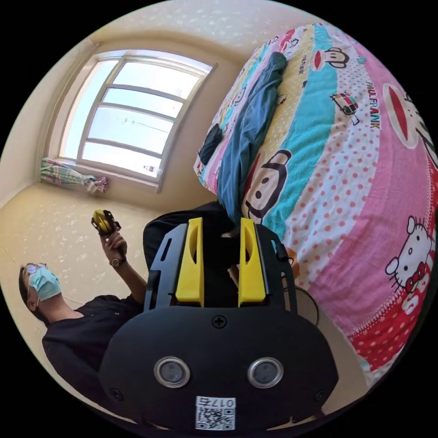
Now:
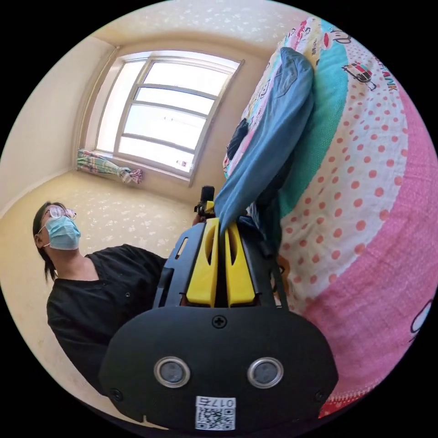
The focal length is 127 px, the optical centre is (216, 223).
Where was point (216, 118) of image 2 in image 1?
[184, 122]
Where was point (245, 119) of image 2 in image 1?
[217, 124]
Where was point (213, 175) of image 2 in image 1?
[181, 180]
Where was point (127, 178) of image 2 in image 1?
[92, 187]
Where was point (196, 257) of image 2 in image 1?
moved
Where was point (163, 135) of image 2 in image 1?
[129, 140]
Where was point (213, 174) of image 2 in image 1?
[181, 178]
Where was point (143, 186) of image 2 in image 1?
[108, 195]
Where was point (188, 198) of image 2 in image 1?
[157, 205]
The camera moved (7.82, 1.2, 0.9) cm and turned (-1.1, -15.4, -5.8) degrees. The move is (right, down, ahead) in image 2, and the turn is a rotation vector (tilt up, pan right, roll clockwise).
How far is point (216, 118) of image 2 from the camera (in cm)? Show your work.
Match in image 1: (184, 122)
Lens distortion: too large to triangulate
Estimated depth ≈ 118.3 cm
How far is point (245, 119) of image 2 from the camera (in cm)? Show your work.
Match in image 1: (217, 124)
Lens distortion: too large to triangulate
Estimated depth ≈ 71.3 cm
